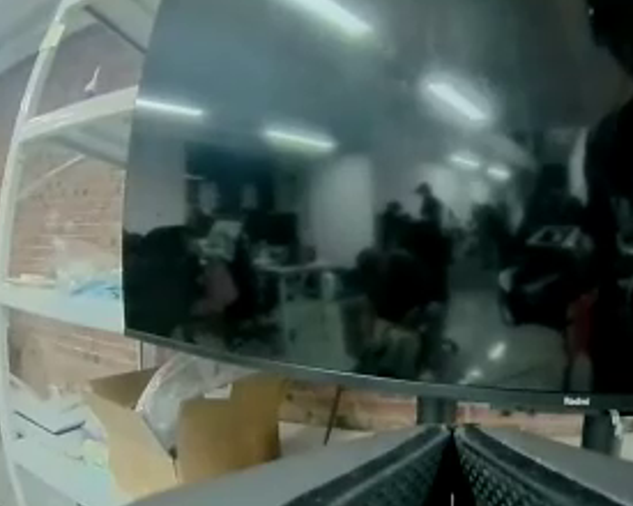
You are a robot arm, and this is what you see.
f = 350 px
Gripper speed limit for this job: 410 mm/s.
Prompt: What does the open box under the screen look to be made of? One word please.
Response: Cardboard

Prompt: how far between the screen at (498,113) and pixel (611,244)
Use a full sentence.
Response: Pixel (611,244) lies at a distance from the screen at (498,113) of about 151 millimetres.

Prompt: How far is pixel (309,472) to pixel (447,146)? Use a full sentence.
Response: Measured in 3D, the distance from pixel (309,472) to pixel (447,146) is 282 millimetres.

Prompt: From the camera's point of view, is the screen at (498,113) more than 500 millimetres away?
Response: No.

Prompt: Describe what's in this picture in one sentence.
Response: A big dark screen reflects a room with people and ceiling lights, with white shelving, a brick wall and an open box behind it, and gripper parts along the bottom edge.

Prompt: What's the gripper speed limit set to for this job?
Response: The gripper speed limit is 410 mm/s.

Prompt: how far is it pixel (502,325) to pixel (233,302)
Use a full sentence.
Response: The distance separating pixel (502,325) and pixel (233,302) is roughly 311 millimetres.

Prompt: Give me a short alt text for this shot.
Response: A switched-off screen reflecting a busy room, in front of shelves and a brick wall.

